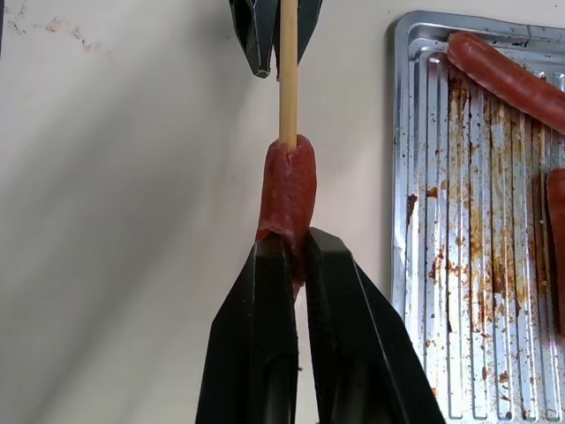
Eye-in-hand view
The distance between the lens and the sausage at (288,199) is 9.0cm.
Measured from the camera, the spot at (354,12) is 18.4cm away.
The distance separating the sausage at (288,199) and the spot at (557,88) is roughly 17.8cm.
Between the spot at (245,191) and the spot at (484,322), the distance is 14.0cm.
